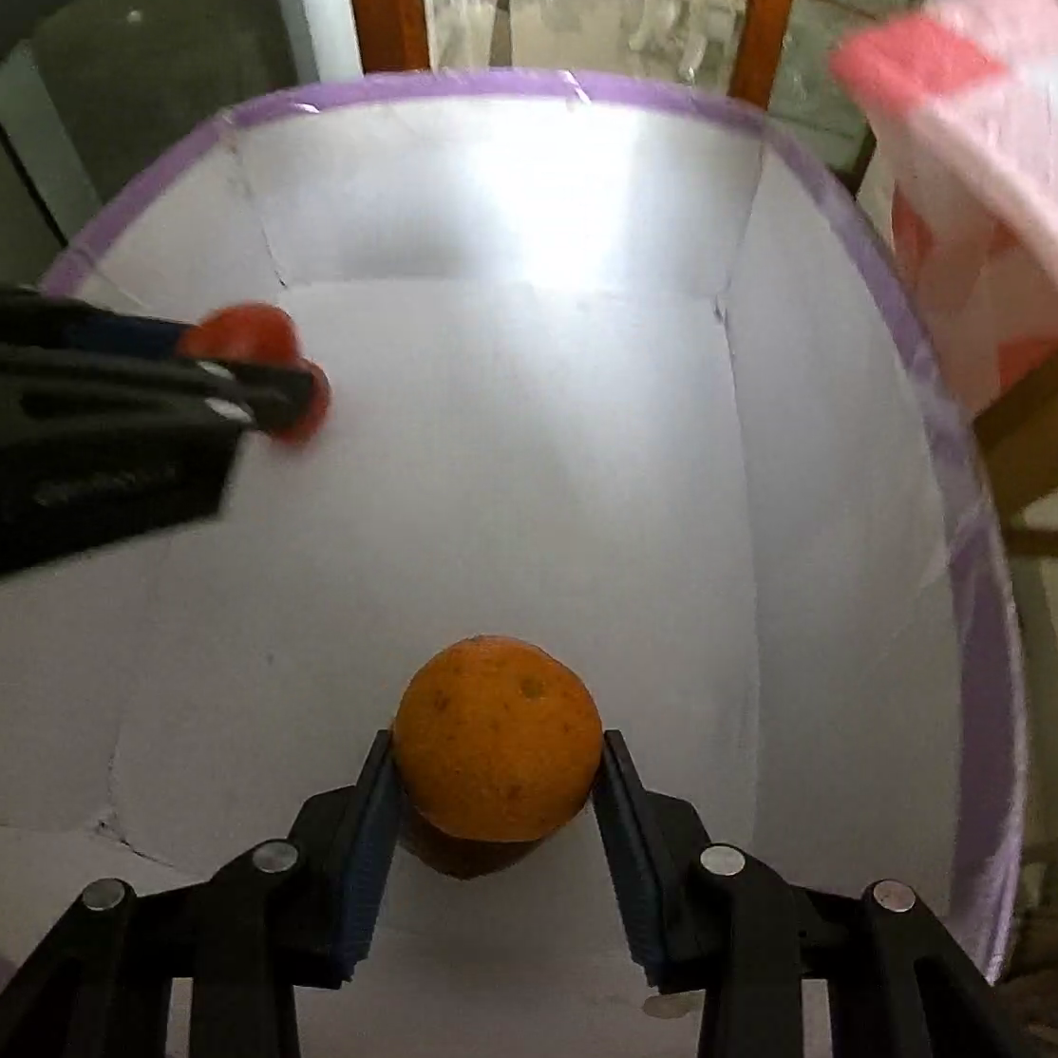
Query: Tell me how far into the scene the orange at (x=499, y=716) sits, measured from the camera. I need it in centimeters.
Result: Around 10.5 centimeters.
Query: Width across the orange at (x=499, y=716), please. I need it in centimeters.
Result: Close to 4.0 centimeters.
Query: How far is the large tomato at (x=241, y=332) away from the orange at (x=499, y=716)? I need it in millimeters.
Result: Around 118 millimeters, point to point.
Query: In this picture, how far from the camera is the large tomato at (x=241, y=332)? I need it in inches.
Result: 5.2 inches.
